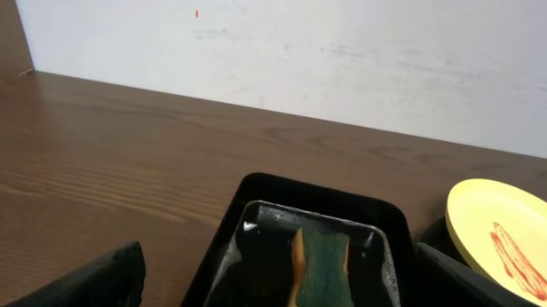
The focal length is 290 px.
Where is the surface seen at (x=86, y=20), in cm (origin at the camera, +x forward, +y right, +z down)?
(55.3, -35.9, -25.5)

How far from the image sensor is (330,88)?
0.564 metres

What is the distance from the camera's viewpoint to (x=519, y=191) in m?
0.376

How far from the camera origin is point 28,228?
281 millimetres

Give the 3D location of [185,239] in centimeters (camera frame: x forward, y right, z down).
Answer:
(29.7, -9.1, 8.8)

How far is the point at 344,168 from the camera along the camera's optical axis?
1.500 feet

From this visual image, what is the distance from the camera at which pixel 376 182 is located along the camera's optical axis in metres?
0.436

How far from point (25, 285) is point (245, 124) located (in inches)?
14.76

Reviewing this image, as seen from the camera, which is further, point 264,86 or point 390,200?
point 264,86

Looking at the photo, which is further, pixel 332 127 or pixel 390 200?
pixel 332 127

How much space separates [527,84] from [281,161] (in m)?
0.488

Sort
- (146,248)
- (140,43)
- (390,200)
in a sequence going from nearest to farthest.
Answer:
(146,248) < (390,200) < (140,43)

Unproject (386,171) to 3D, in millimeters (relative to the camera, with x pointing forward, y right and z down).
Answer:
(465, 183, 30)

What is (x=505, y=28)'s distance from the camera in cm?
48.3

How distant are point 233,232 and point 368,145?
1.081ft

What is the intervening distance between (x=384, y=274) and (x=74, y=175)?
0.377 m

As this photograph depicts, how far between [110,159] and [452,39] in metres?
0.583

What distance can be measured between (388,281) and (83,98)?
578 mm

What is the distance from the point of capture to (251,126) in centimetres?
53.4

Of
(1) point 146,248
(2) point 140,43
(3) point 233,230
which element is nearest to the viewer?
(1) point 146,248

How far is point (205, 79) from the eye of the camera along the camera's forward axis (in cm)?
58.2

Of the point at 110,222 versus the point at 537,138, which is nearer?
the point at 110,222

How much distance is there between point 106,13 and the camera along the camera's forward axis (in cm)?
54.2
